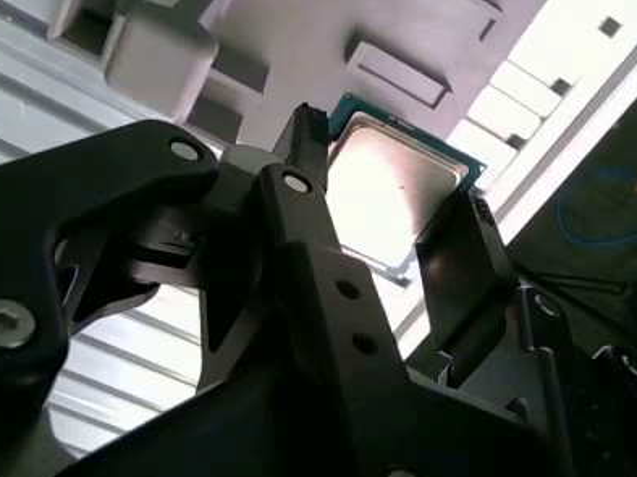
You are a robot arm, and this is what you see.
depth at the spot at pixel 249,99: 35.6cm.
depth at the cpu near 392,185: 14.6cm.
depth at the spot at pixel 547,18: 33.5cm.
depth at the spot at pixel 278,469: 6.9cm.
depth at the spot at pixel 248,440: 7.1cm.
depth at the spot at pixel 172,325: 45.9cm.
